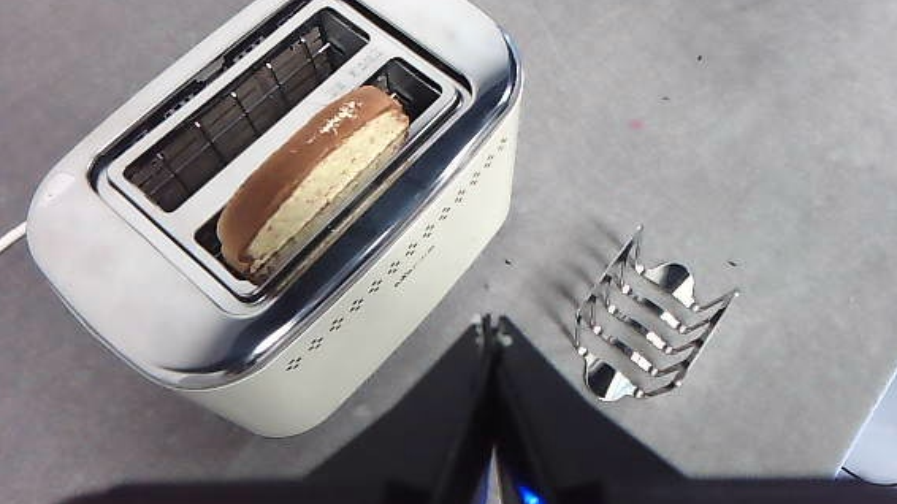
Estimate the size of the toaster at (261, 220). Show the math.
Real span ≈ 24.8 cm
Edge pixels: (124, 358), (475, 8)
Span in the image = √((475 − 124)² + (358 − 8)²) = 496 px
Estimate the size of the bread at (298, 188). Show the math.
Real span ≈ 10.6 cm
Edge pixels: (224, 259), (392, 100)
Span in the image = √((392 − 224)² + (259 − 100)²) = 231 px
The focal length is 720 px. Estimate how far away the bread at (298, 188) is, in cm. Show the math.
Distance from the camera = focal length × real span ÷ span in the image = 720 × 10.6 ÷ 231 = 33.0 cm
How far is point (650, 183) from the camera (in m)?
0.562
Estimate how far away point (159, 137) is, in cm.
36.6
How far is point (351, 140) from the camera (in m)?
0.327
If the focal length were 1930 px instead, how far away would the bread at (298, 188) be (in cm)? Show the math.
Distance from the camera = focal length × real span ÷ span in the image = 1930 × 10.6 ÷ 231 = 88.6 cm
